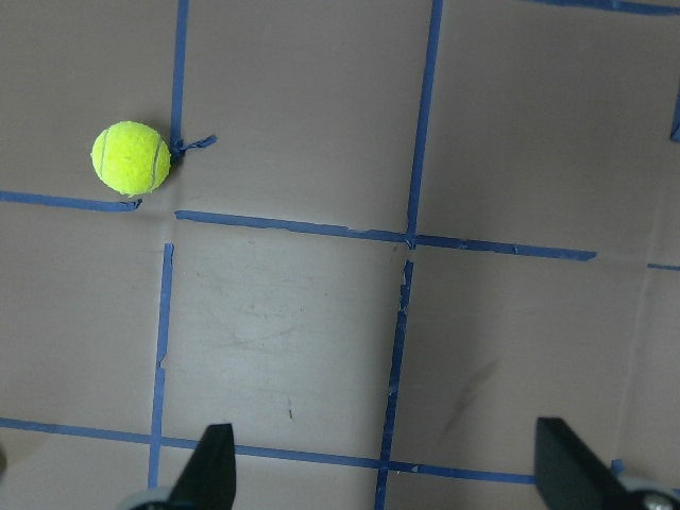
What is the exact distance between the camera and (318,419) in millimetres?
512

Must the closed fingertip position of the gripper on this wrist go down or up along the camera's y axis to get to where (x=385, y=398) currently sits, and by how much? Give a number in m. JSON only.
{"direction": "down", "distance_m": 0.091}

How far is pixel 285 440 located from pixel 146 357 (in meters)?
0.168

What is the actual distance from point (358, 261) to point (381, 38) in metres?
0.215

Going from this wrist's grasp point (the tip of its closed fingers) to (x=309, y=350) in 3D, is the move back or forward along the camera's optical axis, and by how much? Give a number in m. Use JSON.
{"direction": "forward", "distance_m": 0.343}

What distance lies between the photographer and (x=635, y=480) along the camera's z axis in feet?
1.686

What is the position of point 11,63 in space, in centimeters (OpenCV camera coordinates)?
(-32.4, -18.6, 47.4)

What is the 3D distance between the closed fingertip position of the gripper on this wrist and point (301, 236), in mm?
343

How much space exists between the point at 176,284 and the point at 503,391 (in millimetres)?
351

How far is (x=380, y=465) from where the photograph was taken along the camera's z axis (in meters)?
0.517

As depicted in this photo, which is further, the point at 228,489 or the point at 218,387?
the point at 218,387

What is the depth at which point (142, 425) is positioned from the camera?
0.516 metres

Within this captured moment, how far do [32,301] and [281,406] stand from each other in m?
0.277

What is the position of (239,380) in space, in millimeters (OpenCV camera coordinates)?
(-109, 131, 508)

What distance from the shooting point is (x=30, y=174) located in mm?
487

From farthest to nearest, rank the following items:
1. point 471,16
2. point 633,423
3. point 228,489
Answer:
point 633,423, point 471,16, point 228,489

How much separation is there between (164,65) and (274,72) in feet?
0.350

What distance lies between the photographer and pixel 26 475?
20.66 inches

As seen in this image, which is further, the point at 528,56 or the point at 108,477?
the point at 108,477

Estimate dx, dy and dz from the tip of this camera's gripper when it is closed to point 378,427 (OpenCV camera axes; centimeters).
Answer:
(2.4, 12.2, 35.1)

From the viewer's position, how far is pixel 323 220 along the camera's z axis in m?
0.488

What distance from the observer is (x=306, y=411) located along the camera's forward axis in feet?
1.676

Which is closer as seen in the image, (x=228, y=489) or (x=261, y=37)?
(x=228, y=489)

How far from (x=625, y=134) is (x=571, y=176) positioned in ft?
0.212

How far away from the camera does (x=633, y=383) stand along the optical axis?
19.76 inches

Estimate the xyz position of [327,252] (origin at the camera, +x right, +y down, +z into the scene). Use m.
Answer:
(-0.017, -0.002, 0.492)

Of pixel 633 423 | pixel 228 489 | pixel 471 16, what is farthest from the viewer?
pixel 633 423
